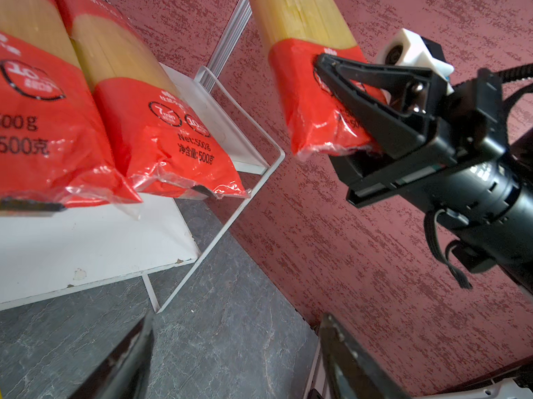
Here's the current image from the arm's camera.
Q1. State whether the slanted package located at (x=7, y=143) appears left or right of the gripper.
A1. left

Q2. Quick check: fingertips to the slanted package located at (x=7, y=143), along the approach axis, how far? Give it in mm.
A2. around 12 millimeters

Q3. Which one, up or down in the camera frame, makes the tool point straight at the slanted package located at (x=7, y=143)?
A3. up

